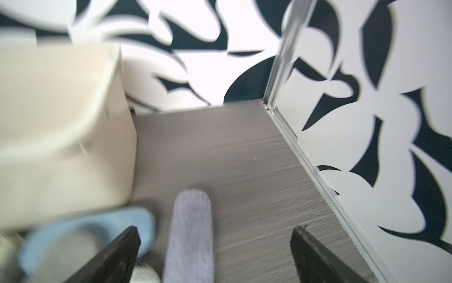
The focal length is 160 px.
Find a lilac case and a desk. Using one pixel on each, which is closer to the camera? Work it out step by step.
Lilac case: at (191, 233), depth ≈ 21.8 cm
Desk: at (232, 146), depth ≈ 37.2 cm
Depths: 21.8 < 37.2
Answer: lilac case
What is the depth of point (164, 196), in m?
0.29
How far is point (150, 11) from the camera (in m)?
0.32
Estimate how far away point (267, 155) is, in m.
0.36
